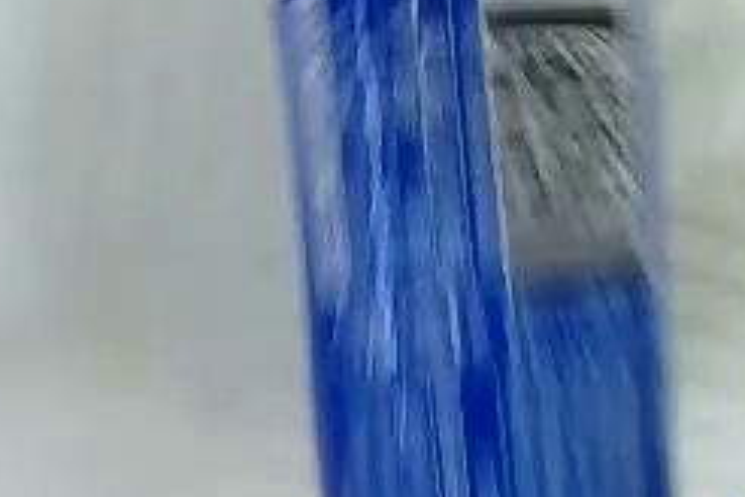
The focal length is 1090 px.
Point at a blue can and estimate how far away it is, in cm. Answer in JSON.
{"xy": [467, 74], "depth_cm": 12.3}
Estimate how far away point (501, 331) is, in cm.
12.6
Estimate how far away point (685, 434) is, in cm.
24.2
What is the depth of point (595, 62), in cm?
12.7
